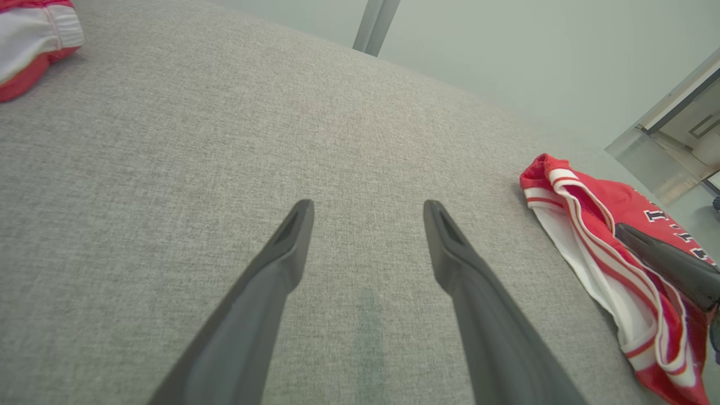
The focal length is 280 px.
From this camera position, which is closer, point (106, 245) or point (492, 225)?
point (106, 245)

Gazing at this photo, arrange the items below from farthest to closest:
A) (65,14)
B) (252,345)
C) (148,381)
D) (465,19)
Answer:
(465,19) → (65,14) → (148,381) → (252,345)

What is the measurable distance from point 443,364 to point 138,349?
0.404 ft

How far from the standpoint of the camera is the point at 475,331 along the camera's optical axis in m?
0.068

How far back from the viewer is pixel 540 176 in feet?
0.745

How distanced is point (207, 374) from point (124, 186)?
0.109m

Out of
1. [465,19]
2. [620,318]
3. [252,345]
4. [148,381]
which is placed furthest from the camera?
[465,19]

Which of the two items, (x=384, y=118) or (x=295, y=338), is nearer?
(x=295, y=338)

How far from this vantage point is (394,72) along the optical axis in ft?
1.100

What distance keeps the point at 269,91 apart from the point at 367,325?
17.2 centimetres

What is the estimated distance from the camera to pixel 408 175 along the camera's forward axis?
0.197 m

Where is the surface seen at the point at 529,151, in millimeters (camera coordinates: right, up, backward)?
(195, 50, -312)

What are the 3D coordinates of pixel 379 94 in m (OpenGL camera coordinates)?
(0.019, 0.097, -0.267)

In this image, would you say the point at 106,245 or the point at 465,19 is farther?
the point at 465,19

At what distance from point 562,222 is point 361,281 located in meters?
0.181

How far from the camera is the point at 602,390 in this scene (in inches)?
5.86

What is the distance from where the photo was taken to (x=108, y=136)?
0.435 ft

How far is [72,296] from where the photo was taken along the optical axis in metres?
0.092

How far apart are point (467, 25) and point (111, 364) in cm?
79.2

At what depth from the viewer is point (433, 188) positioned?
19.9cm

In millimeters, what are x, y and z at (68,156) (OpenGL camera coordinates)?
(-133, 18, -119)

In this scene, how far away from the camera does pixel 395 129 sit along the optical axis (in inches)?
9.17
